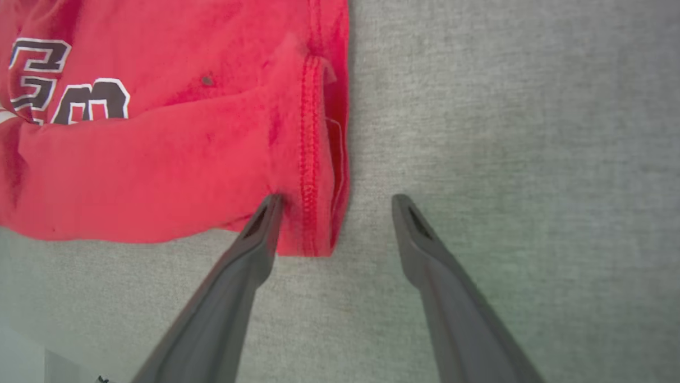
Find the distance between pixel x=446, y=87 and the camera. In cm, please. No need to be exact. It's about 11 centimetres away.
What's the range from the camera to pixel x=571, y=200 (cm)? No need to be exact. 10 centimetres from the camera.
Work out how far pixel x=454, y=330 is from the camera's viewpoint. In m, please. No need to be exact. 0.06 metres or so.
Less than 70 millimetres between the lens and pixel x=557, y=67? No
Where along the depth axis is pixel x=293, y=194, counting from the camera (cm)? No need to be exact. Around 11 centimetres.
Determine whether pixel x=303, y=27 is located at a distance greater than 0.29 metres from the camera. No
